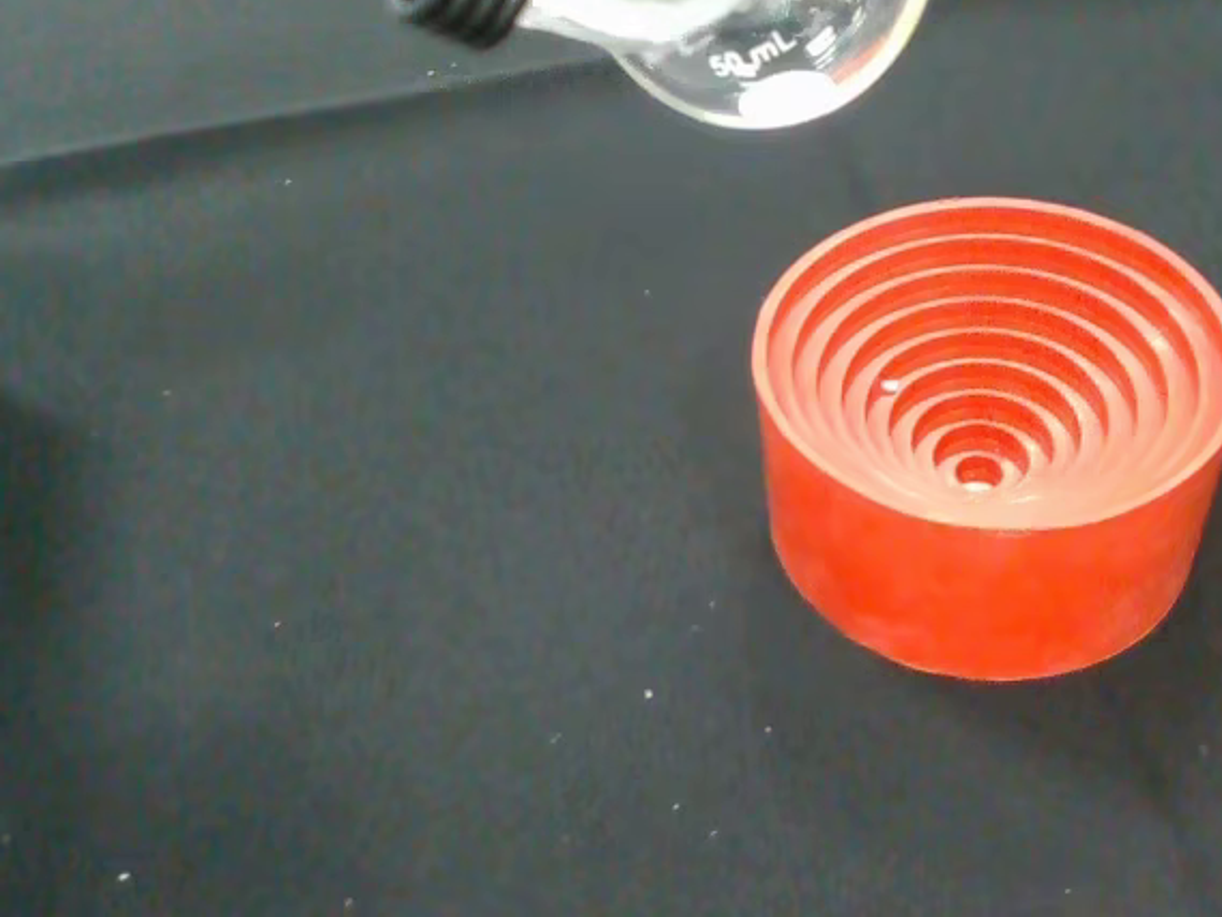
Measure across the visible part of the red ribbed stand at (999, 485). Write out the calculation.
Physical size ≈ 10.3 cm
Endpoints: (999, 200), (999, 679)
Apparent size = 679 - 200 = 479 px
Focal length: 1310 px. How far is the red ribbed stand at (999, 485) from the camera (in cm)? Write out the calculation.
Depth = focal length × physical size / apparent size = 1310 × 10.3 / 479 = 28.2 cm
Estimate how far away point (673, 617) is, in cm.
28.3
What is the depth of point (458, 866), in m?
0.249
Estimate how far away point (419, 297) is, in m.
0.364
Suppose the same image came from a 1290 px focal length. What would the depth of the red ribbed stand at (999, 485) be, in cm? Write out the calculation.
Depth = focal length × physical size / apparent size = 1290 × 10.3 / 479 = 27.7 cm
